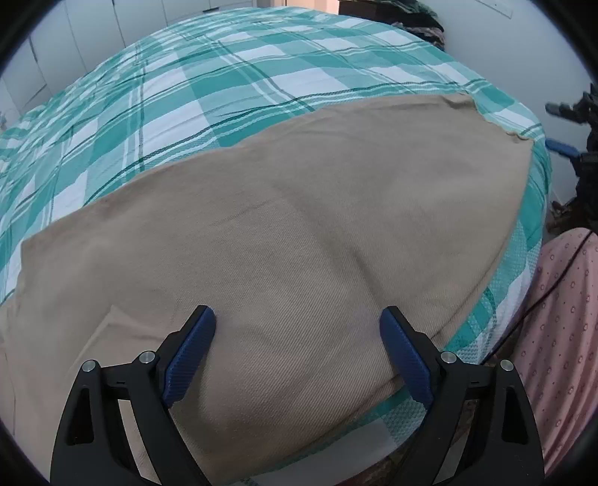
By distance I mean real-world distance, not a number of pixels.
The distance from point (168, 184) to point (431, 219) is 197 mm.
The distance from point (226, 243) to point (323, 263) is 56 mm.
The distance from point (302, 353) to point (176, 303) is 75 mm.
